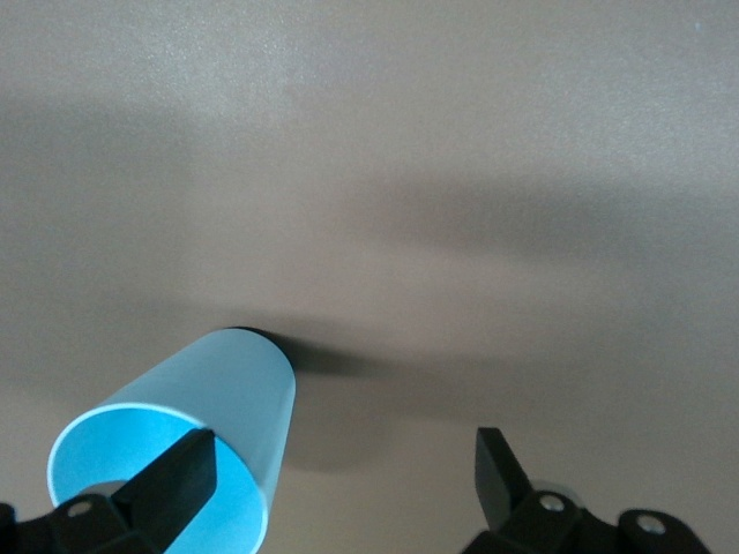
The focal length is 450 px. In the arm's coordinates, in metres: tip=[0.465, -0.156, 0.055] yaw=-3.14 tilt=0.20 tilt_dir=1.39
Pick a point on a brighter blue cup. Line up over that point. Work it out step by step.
Brighter blue cup: pixel (229, 383)
Going straight down, the gripper lands at: (356, 373)
Error right in the picture ≈ -0.043 m
Error up in the picture ≈ 0.024 m (as if seen from straight overhead; perspective puts the point's pixel below the landing spot)
Picture right, in the arm's axes = (cos(yaw), sin(yaw)) = (cos(-3.14), sin(-3.14)) = (-1.000, -0.002)
Picture up, in the arm's axes = (-sin(yaw), cos(yaw)) = (0.002, -1.000)
Move = error right × picture right + error up × picture up = -0.043 × (-1.000, -0.002) + 0.024 × (0.002, -1.000) = (0.043, -0.024) m
Target = tip + move = (0.465, -0.156) + (0.043, -0.024) = (0.508, -0.180) m
Distance to move = √(0.043² + (-0.024)²) = 0.049 m
Lined up to begin with (within 0.02 m)? 0.049 ≥ 0.02, so no
